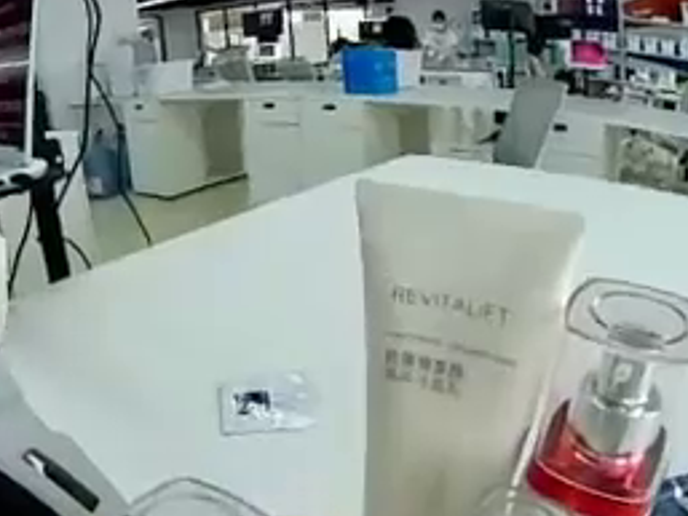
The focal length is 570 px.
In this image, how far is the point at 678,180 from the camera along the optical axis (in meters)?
3.563

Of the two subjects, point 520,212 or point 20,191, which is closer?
point 520,212

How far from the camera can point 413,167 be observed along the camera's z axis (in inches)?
43.31

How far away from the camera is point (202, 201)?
3.545 m

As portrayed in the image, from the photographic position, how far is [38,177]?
535mm

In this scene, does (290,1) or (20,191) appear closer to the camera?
(20,191)

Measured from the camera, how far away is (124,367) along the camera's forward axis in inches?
15.88

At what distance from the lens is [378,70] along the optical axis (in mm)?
2770

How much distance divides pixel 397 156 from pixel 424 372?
282.7cm

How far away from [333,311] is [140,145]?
345.4 cm

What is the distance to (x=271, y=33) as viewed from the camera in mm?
5154

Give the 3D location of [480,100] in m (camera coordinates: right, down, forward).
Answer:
(0.712, -0.777, 2.708)

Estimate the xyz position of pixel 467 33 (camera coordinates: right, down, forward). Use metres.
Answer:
(1.327, -2.207, 5.265)

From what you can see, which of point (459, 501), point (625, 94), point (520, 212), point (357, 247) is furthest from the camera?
point (625, 94)

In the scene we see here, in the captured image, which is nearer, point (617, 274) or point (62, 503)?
point (62, 503)

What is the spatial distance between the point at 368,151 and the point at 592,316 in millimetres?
2656

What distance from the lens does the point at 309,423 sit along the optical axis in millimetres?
348

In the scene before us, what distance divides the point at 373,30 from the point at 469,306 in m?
5.530

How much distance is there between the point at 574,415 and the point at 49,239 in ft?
2.468

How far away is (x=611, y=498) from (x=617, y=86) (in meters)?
5.173

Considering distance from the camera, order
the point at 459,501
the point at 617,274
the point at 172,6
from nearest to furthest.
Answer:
the point at 459,501 < the point at 617,274 < the point at 172,6

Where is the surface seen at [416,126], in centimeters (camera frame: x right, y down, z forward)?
(40.9, -69.9, 298.6)

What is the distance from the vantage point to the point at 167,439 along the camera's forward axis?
1.063ft
